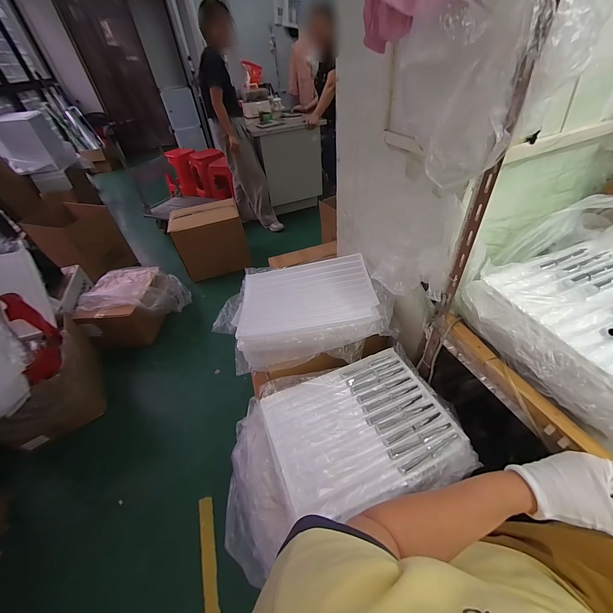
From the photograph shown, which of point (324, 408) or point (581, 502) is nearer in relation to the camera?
point (581, 502)

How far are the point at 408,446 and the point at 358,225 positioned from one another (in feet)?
2.36

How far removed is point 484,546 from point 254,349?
0.62m

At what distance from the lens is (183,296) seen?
6.010 ft

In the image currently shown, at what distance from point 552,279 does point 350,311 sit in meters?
0.46

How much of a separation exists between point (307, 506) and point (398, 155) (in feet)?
2.65

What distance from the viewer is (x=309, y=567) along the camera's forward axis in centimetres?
19.8

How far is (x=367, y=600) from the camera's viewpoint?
0.564ft

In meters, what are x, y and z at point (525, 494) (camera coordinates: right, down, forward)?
(0.255, 0.218, 0.321)

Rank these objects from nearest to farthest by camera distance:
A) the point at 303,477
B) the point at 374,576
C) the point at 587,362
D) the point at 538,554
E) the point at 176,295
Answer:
the point at 374,576
the point at 538,554
the point at 587,362
the point at 303,477
the point at 176,295

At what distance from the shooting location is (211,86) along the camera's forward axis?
79.04 inches

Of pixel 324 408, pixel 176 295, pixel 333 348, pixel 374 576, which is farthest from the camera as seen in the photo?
pixel 176 295

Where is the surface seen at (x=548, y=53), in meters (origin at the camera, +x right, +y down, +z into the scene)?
(0.296, -0.310, 0.338)

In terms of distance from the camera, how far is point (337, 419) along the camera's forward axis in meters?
0.70

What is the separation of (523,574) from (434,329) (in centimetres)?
44.9

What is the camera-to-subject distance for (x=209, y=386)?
4.747ft

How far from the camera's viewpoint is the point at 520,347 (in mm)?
495

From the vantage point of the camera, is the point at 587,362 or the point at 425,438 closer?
the point at 587,362

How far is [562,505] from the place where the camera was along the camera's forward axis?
11.78 inches

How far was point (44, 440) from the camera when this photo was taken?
1.10 meters

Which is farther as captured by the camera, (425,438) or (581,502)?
(425,438)

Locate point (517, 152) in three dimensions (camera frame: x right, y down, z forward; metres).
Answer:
(0.403, -0.294, 0.527)

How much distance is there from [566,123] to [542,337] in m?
0.42
